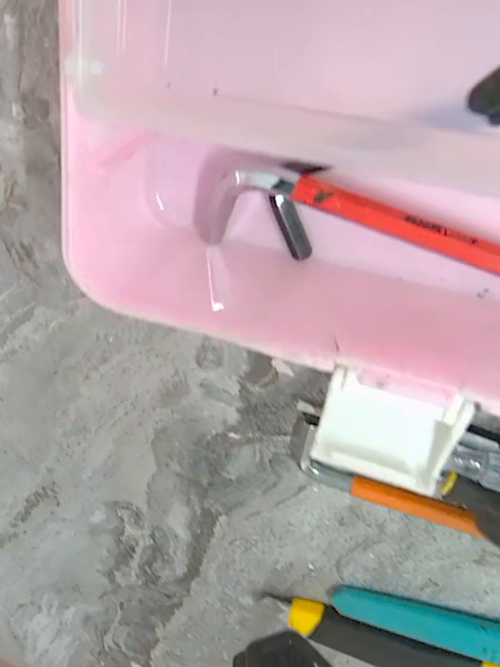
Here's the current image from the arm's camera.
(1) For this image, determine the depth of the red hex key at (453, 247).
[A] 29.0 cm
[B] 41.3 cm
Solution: A
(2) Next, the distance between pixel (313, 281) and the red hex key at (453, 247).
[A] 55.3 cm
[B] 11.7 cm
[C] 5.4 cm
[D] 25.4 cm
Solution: C
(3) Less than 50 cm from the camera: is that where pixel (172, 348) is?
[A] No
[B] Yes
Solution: B
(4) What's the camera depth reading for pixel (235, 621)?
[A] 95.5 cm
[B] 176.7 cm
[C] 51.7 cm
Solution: C
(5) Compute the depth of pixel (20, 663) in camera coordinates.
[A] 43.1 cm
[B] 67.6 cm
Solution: B
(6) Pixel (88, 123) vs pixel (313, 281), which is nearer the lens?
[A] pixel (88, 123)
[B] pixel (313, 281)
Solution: A
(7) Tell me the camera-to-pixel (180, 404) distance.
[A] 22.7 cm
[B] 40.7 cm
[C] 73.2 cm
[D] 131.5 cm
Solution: B
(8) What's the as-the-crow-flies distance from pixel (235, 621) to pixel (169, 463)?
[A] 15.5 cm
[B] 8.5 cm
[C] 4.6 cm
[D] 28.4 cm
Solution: A
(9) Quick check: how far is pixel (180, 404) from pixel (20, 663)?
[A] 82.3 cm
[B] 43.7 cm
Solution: B
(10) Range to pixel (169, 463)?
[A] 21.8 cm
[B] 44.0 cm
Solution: B
